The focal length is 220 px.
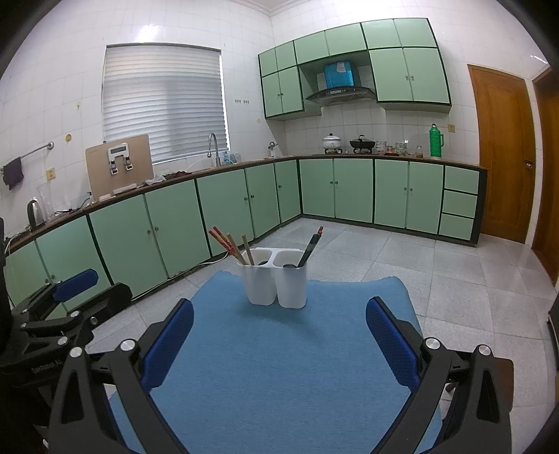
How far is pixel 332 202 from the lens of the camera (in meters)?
2.404

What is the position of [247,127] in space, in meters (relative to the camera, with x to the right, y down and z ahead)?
(-0.410, -1.404, 2.464)

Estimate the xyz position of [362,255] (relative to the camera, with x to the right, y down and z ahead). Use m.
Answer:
(0.686, 0.151, 1.670)

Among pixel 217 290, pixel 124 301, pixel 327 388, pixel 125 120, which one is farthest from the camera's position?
pixel 125 120

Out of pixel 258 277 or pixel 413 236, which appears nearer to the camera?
pixel 258 277

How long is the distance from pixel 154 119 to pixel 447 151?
3111 millimetres

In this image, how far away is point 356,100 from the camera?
2161 mm

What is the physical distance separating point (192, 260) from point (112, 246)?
2.215 feet

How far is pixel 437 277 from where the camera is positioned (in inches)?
47.88

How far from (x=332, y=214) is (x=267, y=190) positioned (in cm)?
84.4

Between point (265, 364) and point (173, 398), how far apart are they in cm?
18.4

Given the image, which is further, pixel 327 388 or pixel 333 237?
pixel 333 237

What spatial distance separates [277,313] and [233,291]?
0.156 metres

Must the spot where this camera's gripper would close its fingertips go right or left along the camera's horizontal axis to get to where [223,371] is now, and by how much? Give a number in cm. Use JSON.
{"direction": "left", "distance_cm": 10.2}

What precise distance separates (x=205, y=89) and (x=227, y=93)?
0.313 metres

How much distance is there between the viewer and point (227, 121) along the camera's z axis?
2.231m

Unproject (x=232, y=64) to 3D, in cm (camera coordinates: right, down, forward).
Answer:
(-59.6, -220.0, 203.0)

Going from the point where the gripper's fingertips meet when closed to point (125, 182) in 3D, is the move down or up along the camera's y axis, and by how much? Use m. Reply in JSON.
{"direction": "up", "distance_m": 0.448}

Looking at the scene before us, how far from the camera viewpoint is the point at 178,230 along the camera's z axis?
149.6 cm

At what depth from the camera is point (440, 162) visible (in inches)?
57.16

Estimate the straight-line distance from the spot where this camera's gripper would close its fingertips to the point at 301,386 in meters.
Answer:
0.263

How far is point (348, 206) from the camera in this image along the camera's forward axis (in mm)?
2296

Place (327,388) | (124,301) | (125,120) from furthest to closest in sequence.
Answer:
1. (125,120)
2. (327,388)
3. (124,301)

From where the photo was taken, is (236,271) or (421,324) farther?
(236,271)

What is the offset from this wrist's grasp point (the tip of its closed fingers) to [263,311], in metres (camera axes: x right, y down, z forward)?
(-0.038, 0.136, 0.350)

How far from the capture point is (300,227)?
2.453m

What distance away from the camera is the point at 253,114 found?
2490 mm
